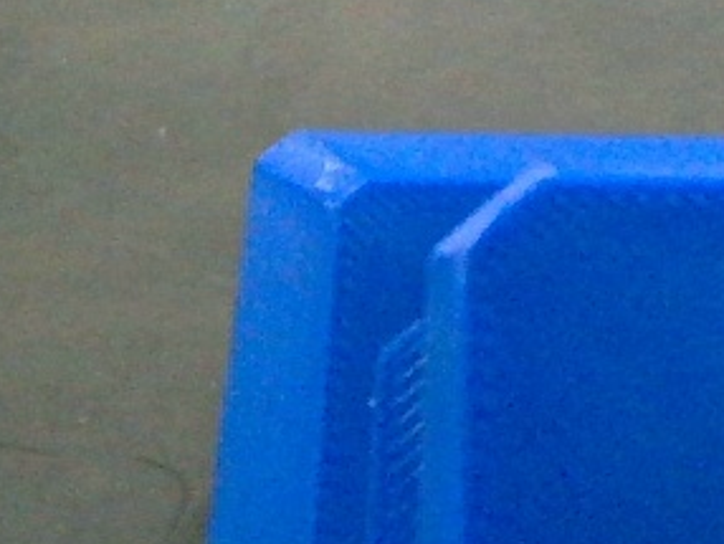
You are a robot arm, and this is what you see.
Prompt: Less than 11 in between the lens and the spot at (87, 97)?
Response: no

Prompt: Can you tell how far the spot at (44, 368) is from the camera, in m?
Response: 0.437 m

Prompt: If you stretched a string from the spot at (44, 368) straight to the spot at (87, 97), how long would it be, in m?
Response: 0.265 m

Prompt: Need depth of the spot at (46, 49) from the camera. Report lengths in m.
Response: 0.716 m

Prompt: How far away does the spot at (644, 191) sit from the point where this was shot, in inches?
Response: 2.5 in

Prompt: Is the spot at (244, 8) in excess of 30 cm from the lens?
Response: yes

